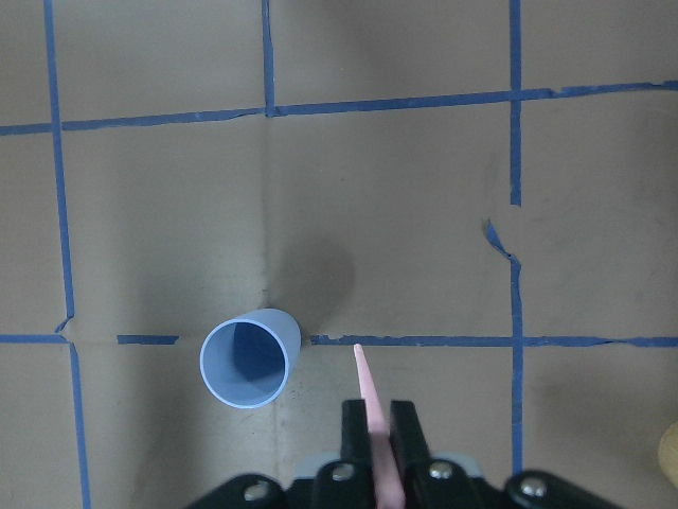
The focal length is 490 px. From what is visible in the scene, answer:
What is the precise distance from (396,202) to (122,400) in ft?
1.251

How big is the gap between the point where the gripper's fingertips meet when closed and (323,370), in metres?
0.365

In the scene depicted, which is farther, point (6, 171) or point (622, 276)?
point (6, 171)

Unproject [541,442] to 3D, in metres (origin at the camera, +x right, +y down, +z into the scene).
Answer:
(0.196, 0.191, 0.488)

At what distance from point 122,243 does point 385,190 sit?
0.295 meters

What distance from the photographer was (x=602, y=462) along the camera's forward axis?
480 mm

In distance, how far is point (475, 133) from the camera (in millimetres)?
473

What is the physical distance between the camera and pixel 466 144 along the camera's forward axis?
0.475 m

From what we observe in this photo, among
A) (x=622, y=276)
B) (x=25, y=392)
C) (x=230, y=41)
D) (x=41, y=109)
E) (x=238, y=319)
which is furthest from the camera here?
(x=25, y=392)

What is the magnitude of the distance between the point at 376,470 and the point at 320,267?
38.1 centimetres

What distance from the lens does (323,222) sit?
0.503 meters

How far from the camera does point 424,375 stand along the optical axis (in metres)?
0.500

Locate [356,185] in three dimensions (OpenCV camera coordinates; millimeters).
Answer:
(11, -67, 495)

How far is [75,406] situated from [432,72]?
0.540 meters

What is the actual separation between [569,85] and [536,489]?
1.450 ft

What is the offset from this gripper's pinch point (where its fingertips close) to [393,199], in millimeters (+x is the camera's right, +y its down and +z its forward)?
(37, -111, 331)

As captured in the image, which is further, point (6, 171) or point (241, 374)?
point (6, 171)

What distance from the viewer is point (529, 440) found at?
0.489m

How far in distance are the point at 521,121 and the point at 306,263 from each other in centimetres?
25.3

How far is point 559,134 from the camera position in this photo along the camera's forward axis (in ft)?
1.514

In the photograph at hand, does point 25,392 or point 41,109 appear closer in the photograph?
point 41,109

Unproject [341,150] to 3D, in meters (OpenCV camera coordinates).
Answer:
(-0.004, -0.102, 0.494)

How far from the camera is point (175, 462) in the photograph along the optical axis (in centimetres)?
55.2

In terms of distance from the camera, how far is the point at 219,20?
0.501m

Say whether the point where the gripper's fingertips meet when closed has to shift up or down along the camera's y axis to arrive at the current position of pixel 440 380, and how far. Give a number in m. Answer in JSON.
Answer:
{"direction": "down", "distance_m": 0.071}

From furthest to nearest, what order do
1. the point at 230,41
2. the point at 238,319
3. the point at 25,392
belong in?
the point at 25,392, the point at 230,41, the point at 238,319

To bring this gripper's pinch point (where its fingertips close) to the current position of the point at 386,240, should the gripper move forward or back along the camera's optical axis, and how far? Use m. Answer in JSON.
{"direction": "forward", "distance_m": 0.335}
